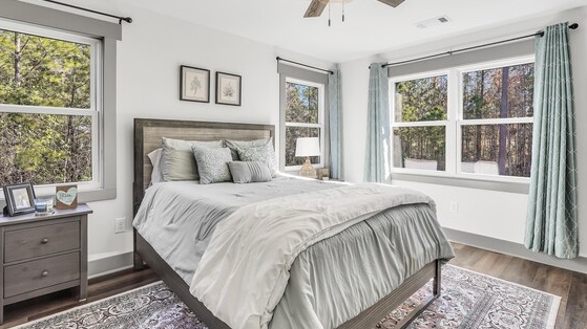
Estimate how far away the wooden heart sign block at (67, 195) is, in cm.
236.9
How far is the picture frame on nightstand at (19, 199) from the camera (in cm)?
221.7
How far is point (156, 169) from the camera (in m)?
2.881
